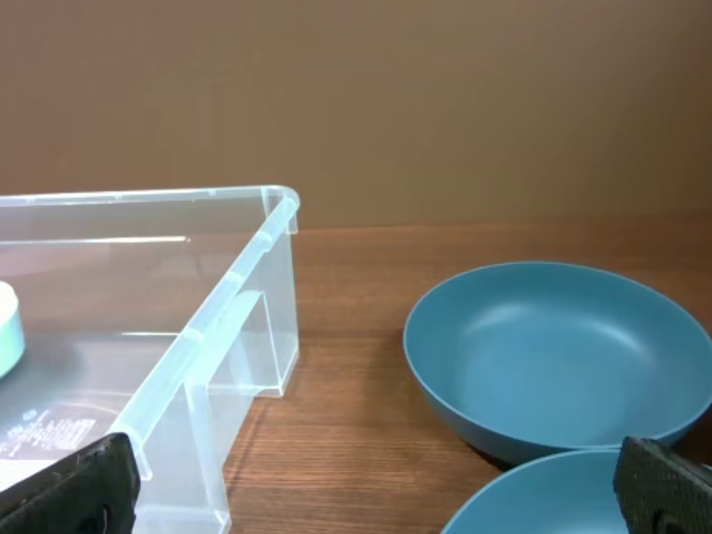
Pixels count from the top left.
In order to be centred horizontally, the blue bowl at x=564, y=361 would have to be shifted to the left.
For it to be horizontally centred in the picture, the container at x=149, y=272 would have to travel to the right.
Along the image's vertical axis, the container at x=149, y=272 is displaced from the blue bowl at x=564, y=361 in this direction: up.
